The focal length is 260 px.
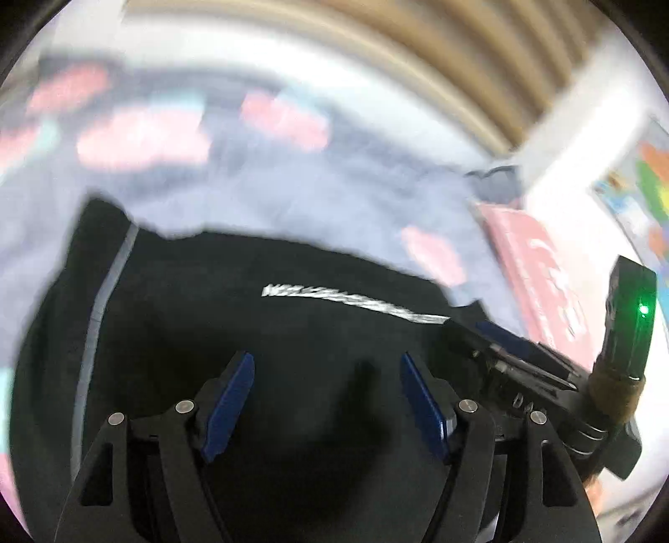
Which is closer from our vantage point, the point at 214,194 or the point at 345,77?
the point at 214,194

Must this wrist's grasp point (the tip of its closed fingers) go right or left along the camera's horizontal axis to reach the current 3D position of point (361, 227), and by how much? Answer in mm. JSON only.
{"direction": "right", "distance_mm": 52}

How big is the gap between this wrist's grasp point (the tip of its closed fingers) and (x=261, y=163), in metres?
0.361

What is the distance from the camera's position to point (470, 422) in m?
0.064

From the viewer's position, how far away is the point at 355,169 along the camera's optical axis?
1.711ft

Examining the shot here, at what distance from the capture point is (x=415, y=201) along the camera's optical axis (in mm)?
575

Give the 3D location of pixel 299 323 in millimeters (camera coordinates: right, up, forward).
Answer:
(-19, -24, 161)

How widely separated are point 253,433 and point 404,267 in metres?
0.345

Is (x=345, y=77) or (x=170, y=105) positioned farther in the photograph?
(x=345, y=77)

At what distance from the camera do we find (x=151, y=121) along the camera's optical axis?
0.294m

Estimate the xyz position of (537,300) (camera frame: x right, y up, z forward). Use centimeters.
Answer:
(58.4, -4.4, 55.1)

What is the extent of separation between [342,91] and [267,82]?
0.716 ft

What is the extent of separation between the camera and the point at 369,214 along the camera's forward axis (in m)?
0.441

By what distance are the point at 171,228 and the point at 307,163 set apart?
0.296 meters

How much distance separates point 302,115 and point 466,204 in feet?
1.932

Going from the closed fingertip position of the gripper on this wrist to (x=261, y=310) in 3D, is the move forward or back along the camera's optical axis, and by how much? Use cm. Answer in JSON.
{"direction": "forward", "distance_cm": 2.6}

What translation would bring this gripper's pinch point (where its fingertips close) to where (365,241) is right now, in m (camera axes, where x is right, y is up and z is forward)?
(0.056, 0.101, 0.258)

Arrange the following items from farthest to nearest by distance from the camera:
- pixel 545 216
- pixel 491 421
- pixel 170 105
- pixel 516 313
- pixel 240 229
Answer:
pixel 545 216, pixel 516 313, pixel 170 105, pixel 240 229, pixel 491 421

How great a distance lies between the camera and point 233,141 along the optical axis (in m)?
0.371

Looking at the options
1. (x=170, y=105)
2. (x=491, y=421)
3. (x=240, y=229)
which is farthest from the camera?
(x=170, y=105)

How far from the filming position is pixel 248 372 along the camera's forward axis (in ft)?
0.348

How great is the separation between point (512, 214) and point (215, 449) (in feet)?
3.187

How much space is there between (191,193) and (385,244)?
30.1cm

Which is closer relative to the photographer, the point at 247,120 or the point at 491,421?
the point at 491,421

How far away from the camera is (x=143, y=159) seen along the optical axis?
0.252 m

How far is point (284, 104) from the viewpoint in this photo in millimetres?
517

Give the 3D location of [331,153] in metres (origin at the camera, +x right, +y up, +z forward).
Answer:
(0.005, 0.292, 0.520)
